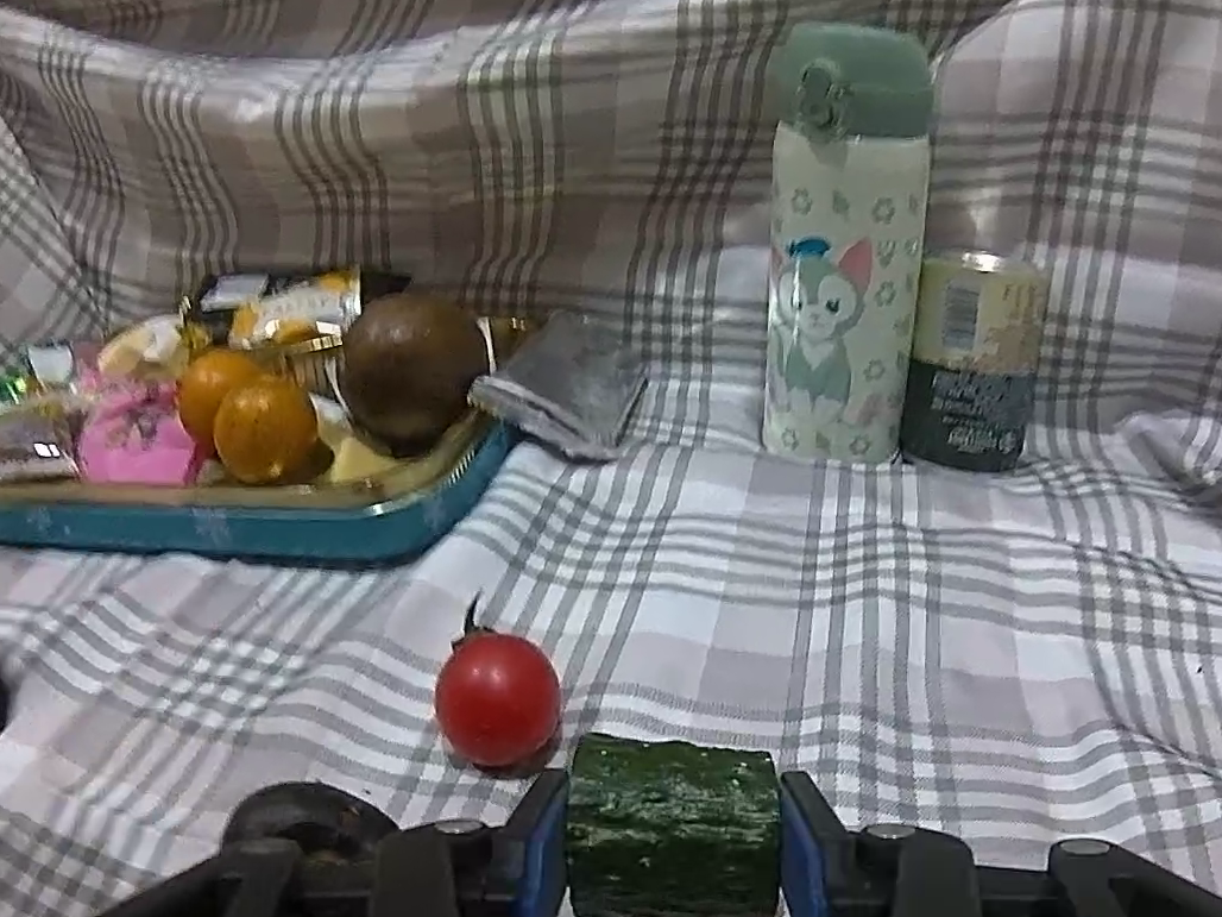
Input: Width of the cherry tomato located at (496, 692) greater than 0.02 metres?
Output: Yes.
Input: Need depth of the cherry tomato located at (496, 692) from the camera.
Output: 21.8 centimetres.
